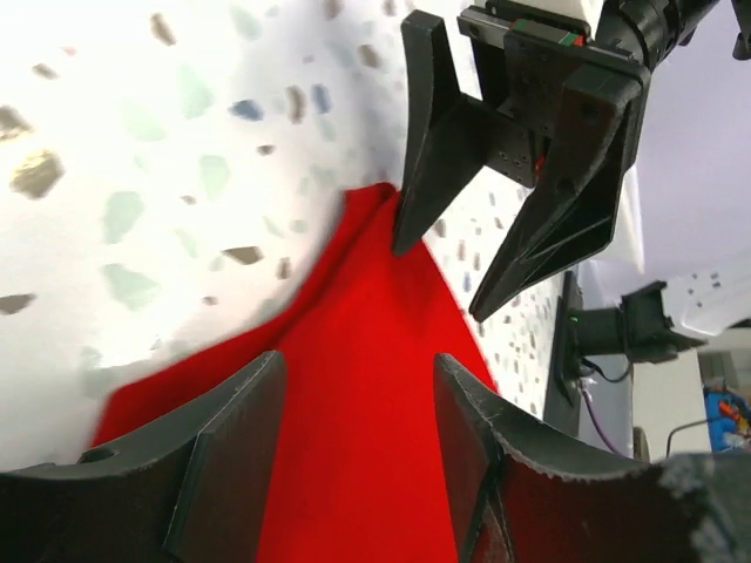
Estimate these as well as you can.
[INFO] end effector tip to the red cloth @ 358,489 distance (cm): 10
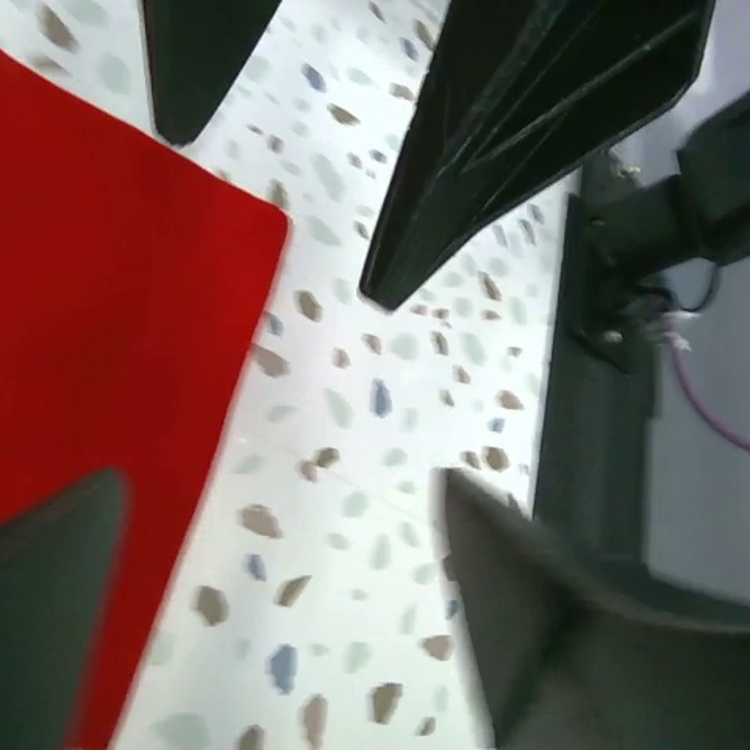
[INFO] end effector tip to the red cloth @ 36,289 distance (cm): 13
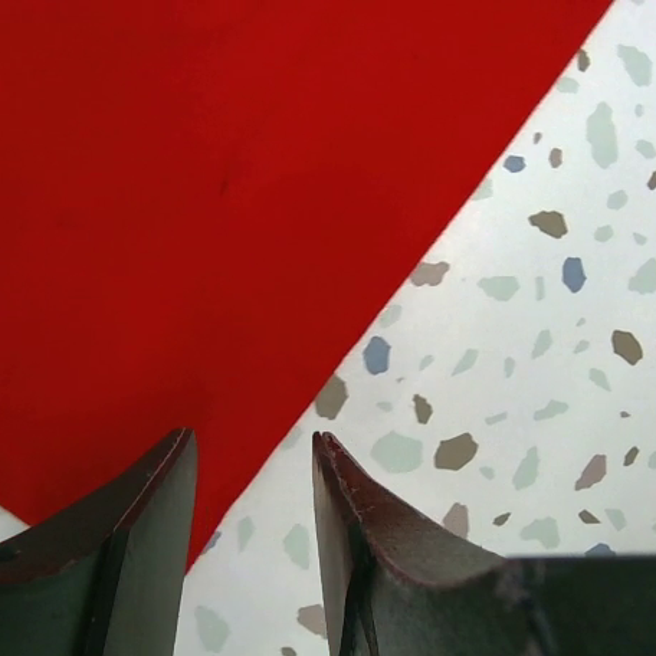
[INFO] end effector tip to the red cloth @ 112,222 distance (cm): 11
